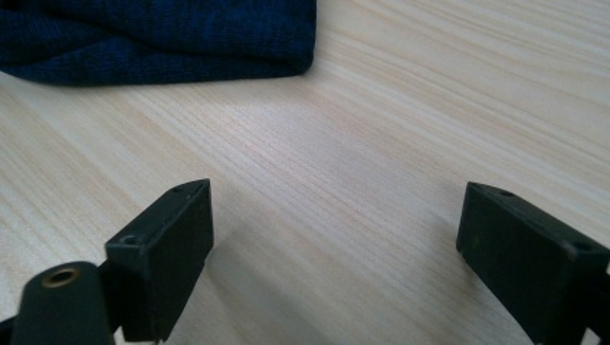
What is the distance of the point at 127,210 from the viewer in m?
0.116

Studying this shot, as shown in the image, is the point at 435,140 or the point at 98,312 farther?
the point at 435,140

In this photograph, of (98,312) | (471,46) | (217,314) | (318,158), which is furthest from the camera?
(471,46)

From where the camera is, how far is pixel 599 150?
0.122 meters

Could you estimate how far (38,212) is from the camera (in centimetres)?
11.7

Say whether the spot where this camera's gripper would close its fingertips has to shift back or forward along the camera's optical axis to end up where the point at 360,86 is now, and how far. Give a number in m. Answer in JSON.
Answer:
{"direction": "forward", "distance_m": 0.028}

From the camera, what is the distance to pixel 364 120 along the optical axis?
0.132m

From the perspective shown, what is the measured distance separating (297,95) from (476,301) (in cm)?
10.3

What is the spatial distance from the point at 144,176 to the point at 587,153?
0.174 meters

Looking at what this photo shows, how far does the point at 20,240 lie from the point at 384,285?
5.09 inches

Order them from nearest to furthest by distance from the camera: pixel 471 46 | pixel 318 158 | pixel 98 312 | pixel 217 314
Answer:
pixel 98 312, pixel 217 314, pixel 318 158, pixel 471 46

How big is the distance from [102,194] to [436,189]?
0.417ft

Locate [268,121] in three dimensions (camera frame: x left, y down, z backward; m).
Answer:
(0.015, -0.022, -0.133)

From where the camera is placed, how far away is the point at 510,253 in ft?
0.231

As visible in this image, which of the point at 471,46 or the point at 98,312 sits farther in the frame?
the point at 471,46

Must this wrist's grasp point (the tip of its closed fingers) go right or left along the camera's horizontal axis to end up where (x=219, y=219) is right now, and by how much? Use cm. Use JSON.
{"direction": "left", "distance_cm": 4.0}

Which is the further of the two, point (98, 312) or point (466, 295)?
point (466, 295)

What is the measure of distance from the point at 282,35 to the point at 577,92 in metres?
0.131

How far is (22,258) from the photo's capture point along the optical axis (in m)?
0.109

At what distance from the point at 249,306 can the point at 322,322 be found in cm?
2.4

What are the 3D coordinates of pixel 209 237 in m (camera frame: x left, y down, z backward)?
(0.030, 0.021, -0.100)

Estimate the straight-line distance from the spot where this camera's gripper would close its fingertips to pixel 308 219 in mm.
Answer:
13

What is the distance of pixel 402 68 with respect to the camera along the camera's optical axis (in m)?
0.145

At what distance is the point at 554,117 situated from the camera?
130mm

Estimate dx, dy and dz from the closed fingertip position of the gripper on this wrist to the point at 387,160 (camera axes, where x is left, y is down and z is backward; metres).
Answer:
(-0.024, -0.011, -0.011)

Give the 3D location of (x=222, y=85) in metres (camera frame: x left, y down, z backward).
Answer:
(0.038, -0.040, -0.143)

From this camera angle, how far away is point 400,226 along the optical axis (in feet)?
0.363
